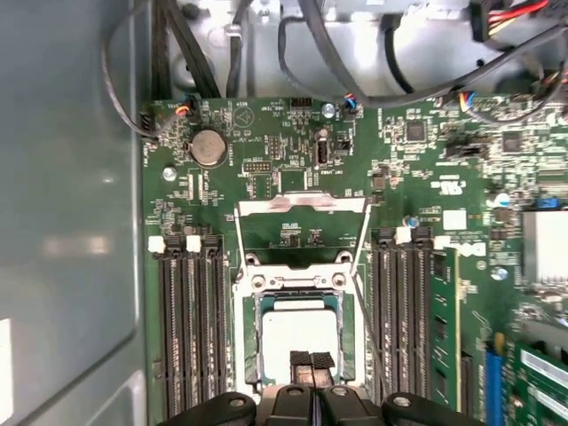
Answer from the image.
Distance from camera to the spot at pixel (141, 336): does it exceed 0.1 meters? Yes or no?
yes

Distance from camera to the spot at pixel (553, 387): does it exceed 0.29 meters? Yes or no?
no

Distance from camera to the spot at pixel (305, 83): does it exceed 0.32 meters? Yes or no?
no

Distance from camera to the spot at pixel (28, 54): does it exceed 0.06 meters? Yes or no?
yes

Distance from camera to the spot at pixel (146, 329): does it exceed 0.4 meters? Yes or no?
no

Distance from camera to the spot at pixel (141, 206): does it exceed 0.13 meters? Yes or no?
yes

